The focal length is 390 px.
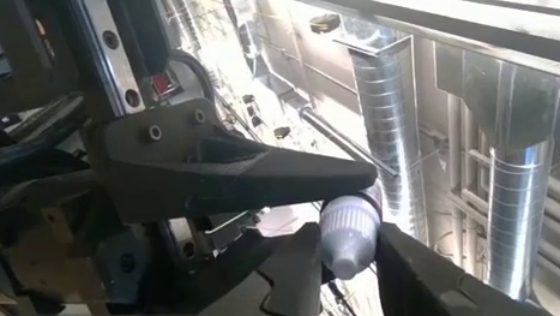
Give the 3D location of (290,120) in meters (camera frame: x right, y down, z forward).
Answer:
(0.132, -0.414, 4.423)

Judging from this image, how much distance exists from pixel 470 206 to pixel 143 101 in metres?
3.109

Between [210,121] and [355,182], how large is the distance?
73 millimetres

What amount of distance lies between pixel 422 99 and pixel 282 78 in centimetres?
203.5

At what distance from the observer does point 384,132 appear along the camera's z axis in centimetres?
288.0

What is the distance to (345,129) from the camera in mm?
3811

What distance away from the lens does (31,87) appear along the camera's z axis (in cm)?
14.5

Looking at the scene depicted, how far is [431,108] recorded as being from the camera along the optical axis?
107.16 inches

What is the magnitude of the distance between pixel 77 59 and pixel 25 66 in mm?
18

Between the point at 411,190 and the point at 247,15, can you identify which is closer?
the point at 411,190

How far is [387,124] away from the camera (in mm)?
2824

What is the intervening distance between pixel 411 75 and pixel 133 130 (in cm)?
276.4

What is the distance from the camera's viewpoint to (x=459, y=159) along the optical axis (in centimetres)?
271.5

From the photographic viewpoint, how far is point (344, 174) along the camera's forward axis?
12.6 centimetres

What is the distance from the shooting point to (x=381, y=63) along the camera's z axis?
8.348ft

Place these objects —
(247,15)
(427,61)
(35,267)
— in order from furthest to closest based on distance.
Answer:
(247,15), (427,61), (35,267)

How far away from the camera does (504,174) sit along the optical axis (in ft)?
6.337

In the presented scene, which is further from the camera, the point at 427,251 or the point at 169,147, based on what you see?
the point at 169,147

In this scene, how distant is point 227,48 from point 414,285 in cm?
466.3

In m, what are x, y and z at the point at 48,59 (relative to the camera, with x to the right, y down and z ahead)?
(-0.079, -0.033, 0.141)

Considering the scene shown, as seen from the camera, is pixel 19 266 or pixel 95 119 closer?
pixel 95 119

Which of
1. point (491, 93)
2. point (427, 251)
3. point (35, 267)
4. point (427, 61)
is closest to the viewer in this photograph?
point (427, 251)

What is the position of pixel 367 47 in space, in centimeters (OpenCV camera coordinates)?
(55.7, -69.4, 245.5)
